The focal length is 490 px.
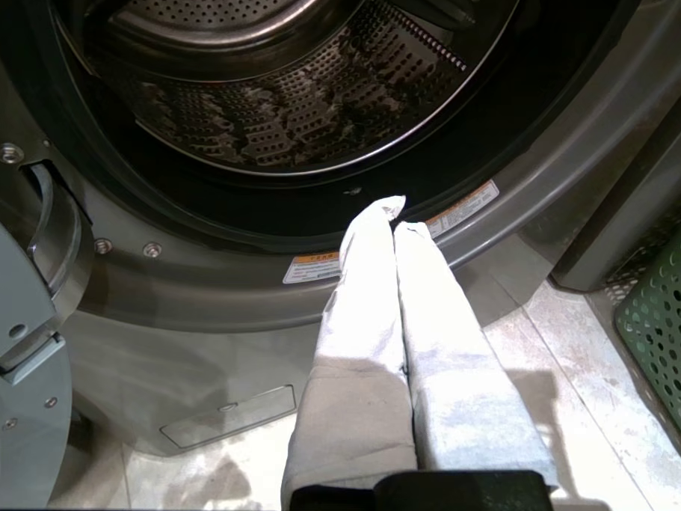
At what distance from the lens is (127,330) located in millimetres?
408

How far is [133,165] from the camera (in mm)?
314

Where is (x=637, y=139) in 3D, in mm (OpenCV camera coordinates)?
(341, -133, 552)

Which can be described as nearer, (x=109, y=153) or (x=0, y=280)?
(x=0, y=280)

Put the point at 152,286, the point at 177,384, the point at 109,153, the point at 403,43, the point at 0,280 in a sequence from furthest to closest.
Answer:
the point at 403,43 → the point at 177,384 → the point at 152,286 → the point at 109,153 → the point at 0,280

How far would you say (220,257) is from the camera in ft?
1.390

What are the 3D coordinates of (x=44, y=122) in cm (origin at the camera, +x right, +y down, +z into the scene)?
(-16.2, -7.3, 26.8)

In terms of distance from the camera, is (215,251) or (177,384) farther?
(177,384)

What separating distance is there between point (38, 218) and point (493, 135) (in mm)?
395

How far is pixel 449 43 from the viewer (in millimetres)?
645

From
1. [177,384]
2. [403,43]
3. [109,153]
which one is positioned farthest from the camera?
[403,43]

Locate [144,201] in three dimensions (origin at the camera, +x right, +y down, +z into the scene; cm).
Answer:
(-13.3, -3.7, 33.3)

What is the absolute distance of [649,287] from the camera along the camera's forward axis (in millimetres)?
749

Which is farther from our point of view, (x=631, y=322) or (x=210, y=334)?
(x=631, y=322)

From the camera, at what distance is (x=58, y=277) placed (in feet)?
0.871

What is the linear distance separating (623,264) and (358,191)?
564mm

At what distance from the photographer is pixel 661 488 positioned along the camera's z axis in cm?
71.9

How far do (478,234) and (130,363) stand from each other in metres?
0.376

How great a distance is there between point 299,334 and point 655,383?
63.0 centimetres

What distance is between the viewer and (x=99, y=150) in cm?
29.2

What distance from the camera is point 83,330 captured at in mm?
388

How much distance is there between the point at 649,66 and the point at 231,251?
16.32 inches

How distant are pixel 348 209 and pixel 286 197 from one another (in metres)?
0.062
